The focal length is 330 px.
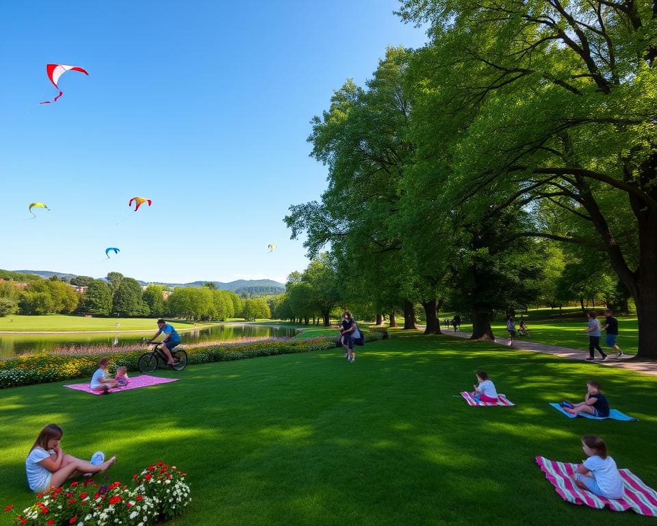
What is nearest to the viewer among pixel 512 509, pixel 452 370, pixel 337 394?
pixel 512 509

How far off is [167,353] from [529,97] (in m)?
15.7

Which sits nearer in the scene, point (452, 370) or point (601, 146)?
point (601, 146)

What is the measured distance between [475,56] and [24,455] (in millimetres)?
16601

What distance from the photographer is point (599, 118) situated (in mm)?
9008

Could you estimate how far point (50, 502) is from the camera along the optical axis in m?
3.37

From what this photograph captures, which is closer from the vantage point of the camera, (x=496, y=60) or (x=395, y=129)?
(x=496, y=60)

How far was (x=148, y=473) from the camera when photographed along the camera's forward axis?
390 cm

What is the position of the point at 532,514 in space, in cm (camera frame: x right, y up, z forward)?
(234, -288, 375)

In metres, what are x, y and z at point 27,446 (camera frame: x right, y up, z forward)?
(-5.39, -3.27, 5.86)

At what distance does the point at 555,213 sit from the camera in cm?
2106

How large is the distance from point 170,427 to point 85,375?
8.78 metres

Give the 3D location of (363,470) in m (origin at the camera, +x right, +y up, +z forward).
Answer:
(0.50, -2.97, 4.70)

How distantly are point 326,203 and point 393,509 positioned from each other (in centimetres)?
1878

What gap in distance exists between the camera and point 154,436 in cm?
604

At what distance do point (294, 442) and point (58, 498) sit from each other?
10.7ft

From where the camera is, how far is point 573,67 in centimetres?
1402

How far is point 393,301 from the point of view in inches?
1387

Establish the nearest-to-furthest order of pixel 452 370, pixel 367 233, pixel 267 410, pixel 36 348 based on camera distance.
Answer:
pixel 267 410, pixel 452 370, pixel 367 233, pixel 36 348

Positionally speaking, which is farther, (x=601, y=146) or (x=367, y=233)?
(x=367, y=233)

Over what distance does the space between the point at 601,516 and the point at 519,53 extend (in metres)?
15.1

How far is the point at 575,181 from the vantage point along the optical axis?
14.0m

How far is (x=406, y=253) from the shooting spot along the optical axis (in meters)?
13.7
